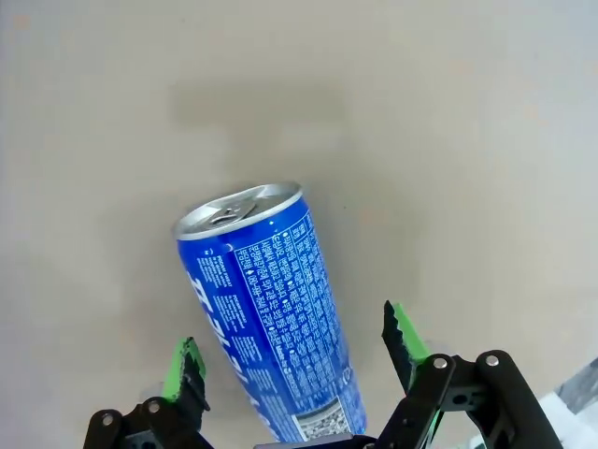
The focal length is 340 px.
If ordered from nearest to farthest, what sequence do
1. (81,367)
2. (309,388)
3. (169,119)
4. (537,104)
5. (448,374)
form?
(448,374) → (309,388) → (169,119) → (81,367) → (537,104)

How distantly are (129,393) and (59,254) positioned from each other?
3.77 inches

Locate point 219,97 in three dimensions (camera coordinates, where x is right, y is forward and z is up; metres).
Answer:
(-0.041, 0.143, 0.066)

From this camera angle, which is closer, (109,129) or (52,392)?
(109,129)

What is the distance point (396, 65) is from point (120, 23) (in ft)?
0.47

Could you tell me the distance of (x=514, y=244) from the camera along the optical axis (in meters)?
0.21

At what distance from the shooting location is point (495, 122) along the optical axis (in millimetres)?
181

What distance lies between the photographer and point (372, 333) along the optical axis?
20.2 centimetres

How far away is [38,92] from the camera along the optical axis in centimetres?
11.7

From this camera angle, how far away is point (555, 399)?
430mm

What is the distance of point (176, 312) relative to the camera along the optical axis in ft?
0.55

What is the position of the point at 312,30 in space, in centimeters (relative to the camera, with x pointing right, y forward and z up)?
(0.3, 14.3, 10.3)

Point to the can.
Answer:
(266, 310)

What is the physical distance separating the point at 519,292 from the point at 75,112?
0.31 metres

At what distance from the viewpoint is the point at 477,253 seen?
20.5cm

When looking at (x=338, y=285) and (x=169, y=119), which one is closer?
(x=169, y=119)

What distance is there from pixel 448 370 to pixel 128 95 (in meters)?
0.17

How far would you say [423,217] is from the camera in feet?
0.61
